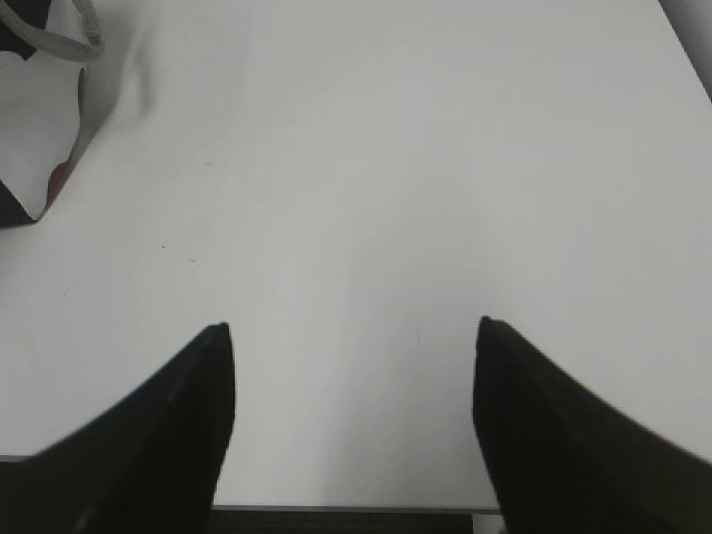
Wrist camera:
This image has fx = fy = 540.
Q: Distance between end-effector fingertips and the grey strap handle? Measure in centimetres. Number only.
A: 37.7
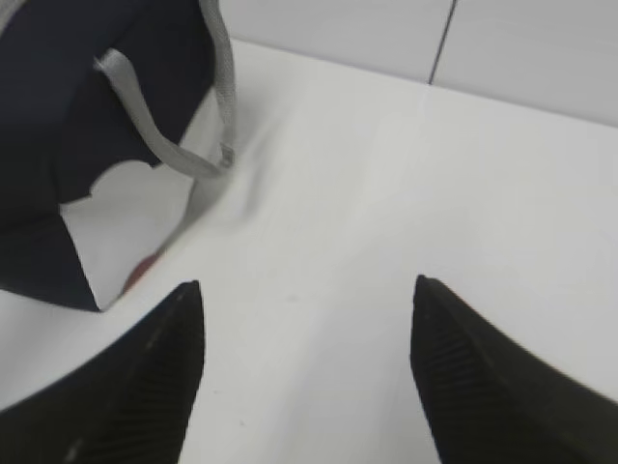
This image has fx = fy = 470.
Q: Distance between end-effector fingertips and the bag at column 106, row 79? Measure in centimetres. Number only.
A: 18.7
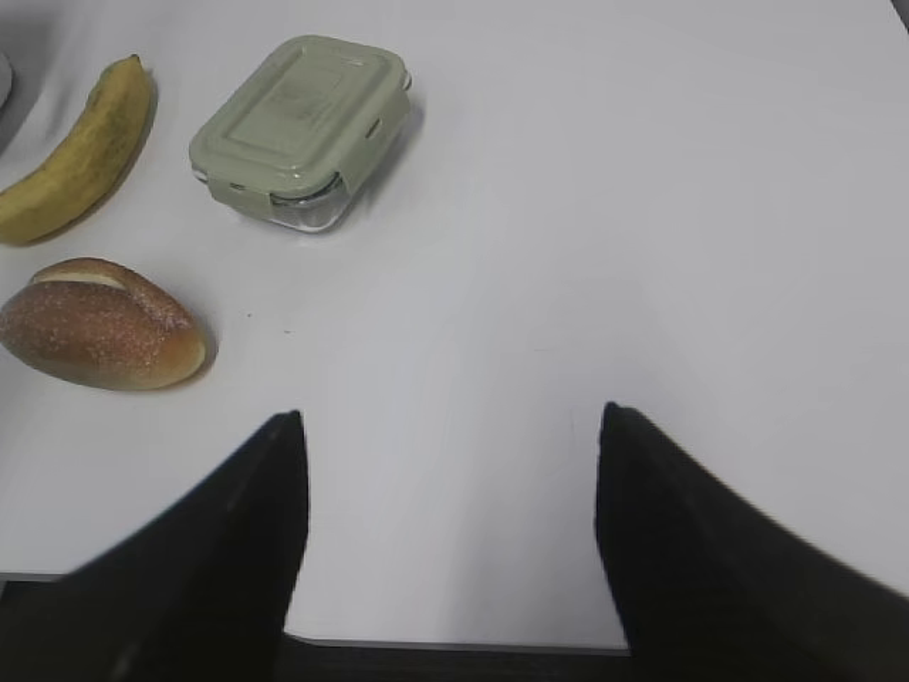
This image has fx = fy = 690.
Q: Distance between end-effector fingertips and the banana? Measure in centimetres. Number only.
A: 44.6
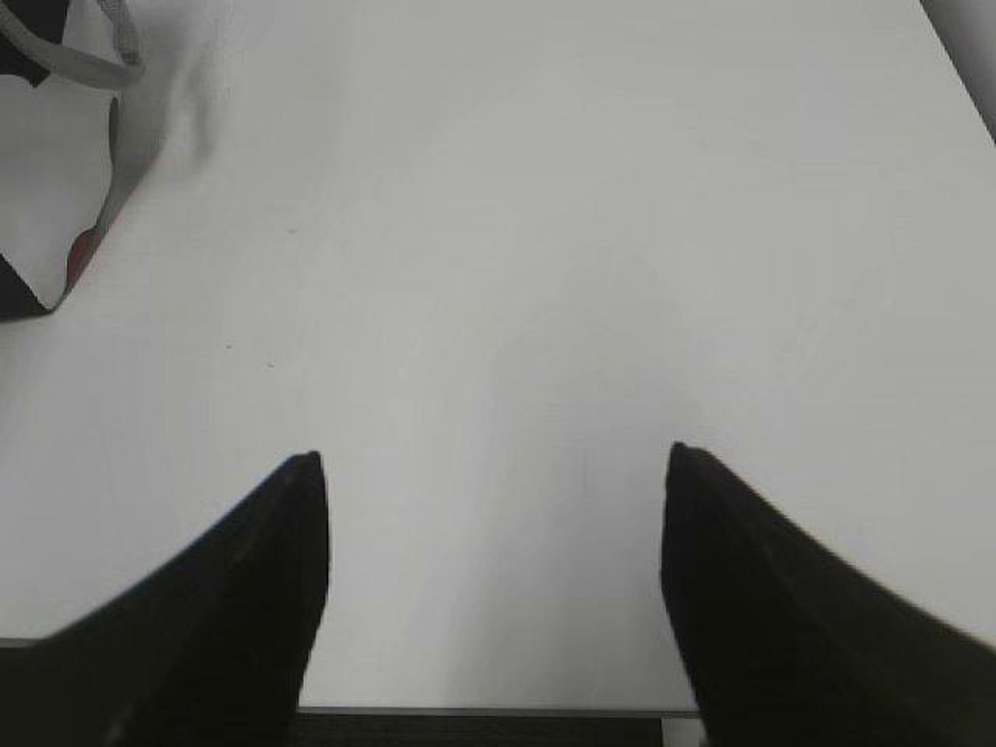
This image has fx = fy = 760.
Q: Distance between end-effector fingertips and the grey strap handle? Measure in centimetres. Number only.
A: 38.0
